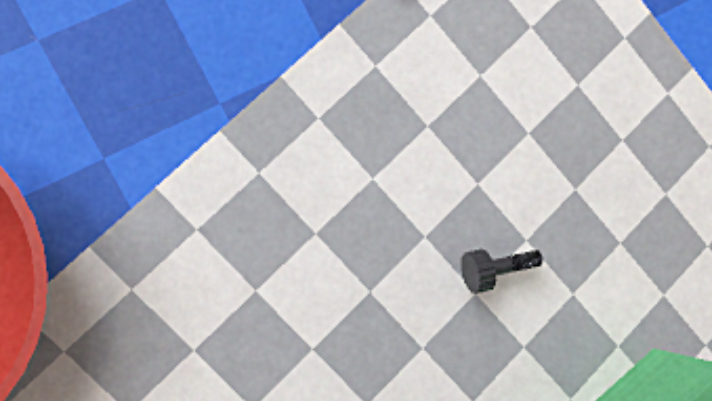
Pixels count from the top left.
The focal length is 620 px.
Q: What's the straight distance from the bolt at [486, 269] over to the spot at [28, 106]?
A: around 15.0 centimetres
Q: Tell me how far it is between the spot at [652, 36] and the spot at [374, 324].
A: around 15.0 centimetres
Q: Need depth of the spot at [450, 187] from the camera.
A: around 21.6 centimetres
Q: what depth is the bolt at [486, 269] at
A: around 20.1 centimetres
